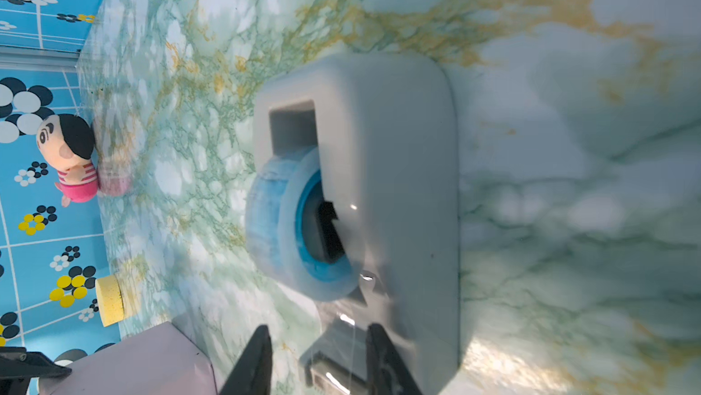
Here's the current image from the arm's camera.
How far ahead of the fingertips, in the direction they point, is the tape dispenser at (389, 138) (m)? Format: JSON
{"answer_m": 0.015}

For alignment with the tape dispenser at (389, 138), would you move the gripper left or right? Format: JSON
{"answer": "right"}

